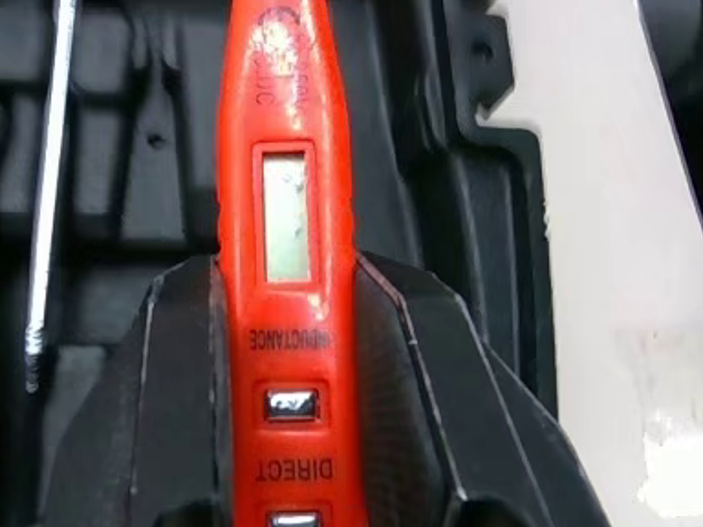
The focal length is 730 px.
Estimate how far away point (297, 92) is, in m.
0.097
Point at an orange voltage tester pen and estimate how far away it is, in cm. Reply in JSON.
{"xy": [282, 134], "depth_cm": 9.5}
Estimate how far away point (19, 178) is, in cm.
14.8
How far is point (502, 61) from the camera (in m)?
0.158
